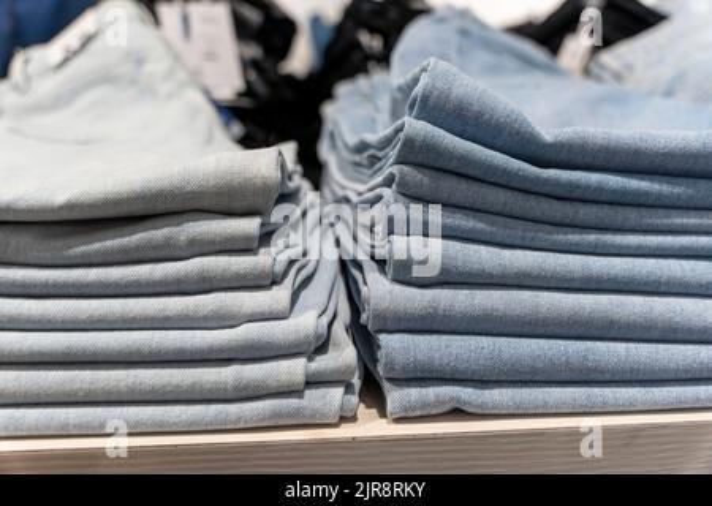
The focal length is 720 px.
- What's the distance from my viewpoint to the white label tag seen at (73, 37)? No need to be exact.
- 25 inches, roughly.
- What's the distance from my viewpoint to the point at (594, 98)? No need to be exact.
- 23 inches, roughly.
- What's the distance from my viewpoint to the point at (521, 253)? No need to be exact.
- 19 inches, roughly.
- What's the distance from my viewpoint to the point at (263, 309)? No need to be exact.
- 18 inches, roughly.
